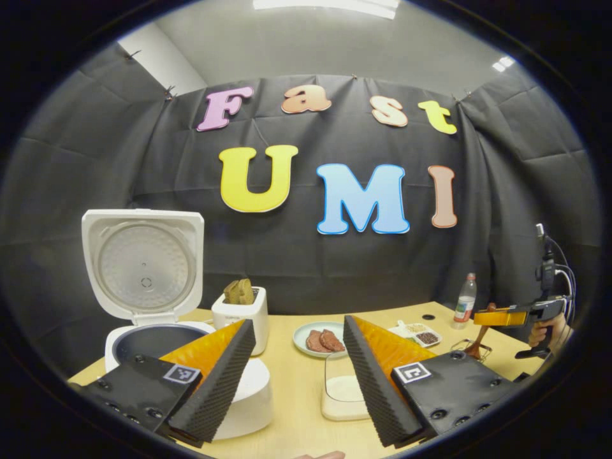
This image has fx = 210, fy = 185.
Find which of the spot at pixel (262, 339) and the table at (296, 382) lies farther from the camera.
The spot at pixel (262, 339) is farther.
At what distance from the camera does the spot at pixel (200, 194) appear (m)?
0.813 metres.
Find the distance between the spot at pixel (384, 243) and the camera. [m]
Roughly 0.816 metres from the viewpoint.
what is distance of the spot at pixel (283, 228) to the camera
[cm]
Close to 81.7 centimetres.
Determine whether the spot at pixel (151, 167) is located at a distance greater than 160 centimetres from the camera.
No.
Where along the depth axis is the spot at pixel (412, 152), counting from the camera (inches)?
Around 33.0 inches.
